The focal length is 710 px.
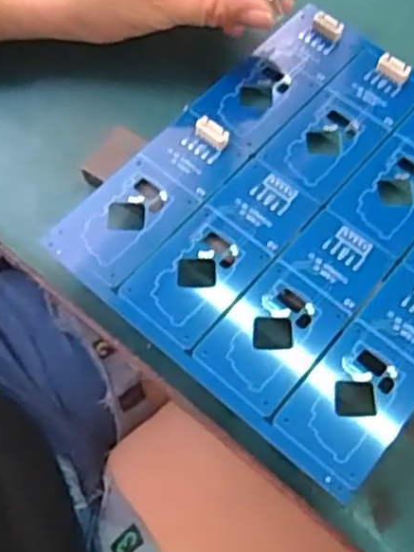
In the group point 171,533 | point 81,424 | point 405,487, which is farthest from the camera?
point 81,424

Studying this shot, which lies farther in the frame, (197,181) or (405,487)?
(197,181)

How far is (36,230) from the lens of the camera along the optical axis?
1.081 ft

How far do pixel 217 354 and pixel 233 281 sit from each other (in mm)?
33

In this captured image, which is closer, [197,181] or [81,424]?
[197,181]

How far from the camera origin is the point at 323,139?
0.333m

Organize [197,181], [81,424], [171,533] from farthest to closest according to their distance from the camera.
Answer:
[81,424] > [171,533] > [197,181]

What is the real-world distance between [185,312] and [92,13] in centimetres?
14.1

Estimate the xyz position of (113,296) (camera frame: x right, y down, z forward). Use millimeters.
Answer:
(-38, 8, 292)

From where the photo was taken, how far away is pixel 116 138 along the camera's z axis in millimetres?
329

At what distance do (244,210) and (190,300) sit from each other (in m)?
0.049

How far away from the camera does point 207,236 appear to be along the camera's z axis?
0.306 m

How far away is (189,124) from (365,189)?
0.285ft

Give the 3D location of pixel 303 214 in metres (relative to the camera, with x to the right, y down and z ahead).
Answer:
(0.043, -0.027, 0.311)

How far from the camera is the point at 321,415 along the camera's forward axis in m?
0.272

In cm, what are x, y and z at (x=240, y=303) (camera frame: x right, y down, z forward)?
(1.4, 1.1, 29.2)

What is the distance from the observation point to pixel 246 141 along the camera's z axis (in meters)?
0.327

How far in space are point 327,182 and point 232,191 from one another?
43mm

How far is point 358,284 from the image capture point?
296 millimetres

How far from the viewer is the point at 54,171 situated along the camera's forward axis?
344mm

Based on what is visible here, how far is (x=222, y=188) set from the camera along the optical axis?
316 mm

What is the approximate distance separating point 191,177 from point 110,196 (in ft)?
0.122

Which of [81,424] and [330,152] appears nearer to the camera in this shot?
[330,152]
